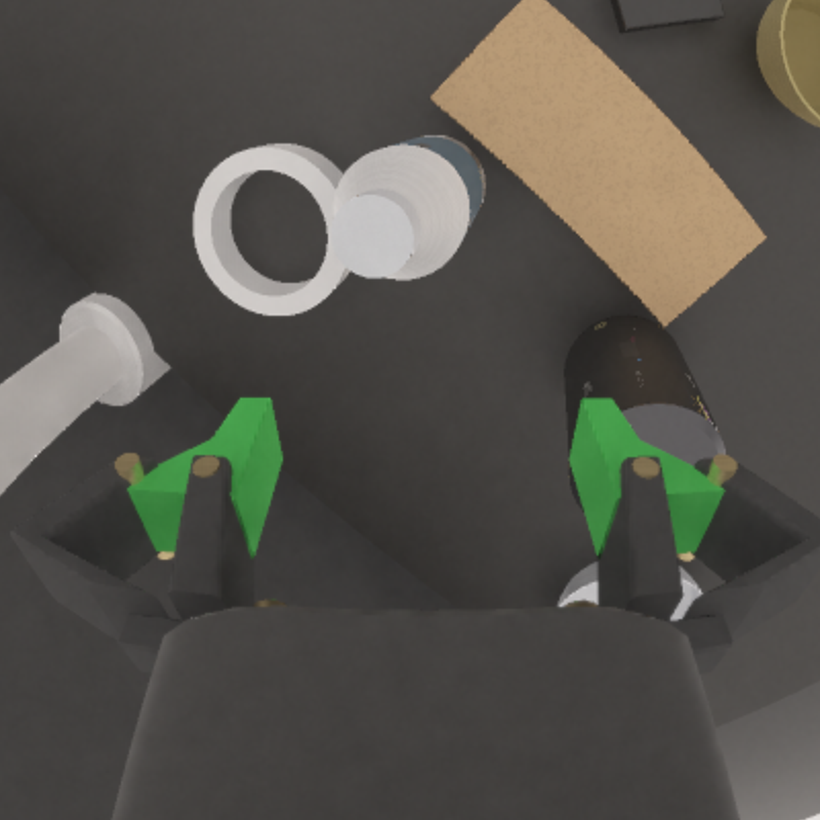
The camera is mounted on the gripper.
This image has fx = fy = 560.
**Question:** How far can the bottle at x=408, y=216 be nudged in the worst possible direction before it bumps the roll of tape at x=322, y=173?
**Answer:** about 18 mm

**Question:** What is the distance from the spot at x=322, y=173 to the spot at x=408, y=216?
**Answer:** about 124 mm

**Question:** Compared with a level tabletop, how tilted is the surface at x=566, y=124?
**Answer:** about 0 deg

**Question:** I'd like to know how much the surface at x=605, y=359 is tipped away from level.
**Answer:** about 90 deg

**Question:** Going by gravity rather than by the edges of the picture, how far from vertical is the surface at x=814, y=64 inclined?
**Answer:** about 90 deg

